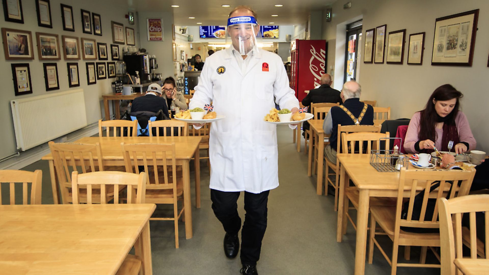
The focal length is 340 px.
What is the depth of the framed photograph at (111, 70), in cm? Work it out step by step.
Edges: (111, 61), (111, 78)
True span ≈ 39.0 cm
Span in the image = 78 − 61 = 17 px
Distance from the camera = focal length × true span / span in the image = 340 × 39.0 / 17 = 780.0 cm
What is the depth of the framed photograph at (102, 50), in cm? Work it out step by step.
Edges: (102, 42), (103, 60)
True span ≈ 39.3 cm
Span in the image = √((103 − 102)² + (60 − 42)²) = 18 px
Distance from the camera = focal length × true span / span in the image = 340 × 39.3 / 18 = 742.3 cm
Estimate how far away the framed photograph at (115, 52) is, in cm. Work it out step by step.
Edges: (114, 44), (115, 60)
True span ≈ 38.6 cm
Span in the image = √((115 − 114)² + (60 − 44)²) = 16 px
Distance from the camera = focal length × true span / span in the image = 340 × 38.6 / 16 = 820.2 cm
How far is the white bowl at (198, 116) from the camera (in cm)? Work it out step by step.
Edges: (190, 114), (204, 114)
True span ≈ 8.7 cm
Span in the image = 204 − 190 = 14 px
Distance from the camera = focal length × true span / span in the image = 340 × 8.7 / 14 = 211.3 cm
